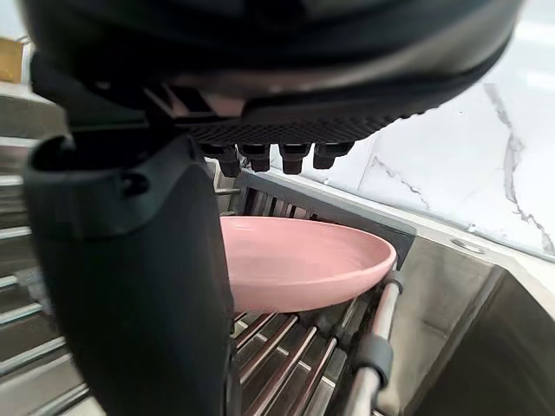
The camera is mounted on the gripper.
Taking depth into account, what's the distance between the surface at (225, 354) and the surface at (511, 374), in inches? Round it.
8
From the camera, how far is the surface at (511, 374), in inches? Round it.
7
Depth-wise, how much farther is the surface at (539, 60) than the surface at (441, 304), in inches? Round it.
2
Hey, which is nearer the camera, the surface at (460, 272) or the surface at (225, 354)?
surface at (225, 354)
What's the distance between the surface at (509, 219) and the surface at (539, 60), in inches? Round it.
8
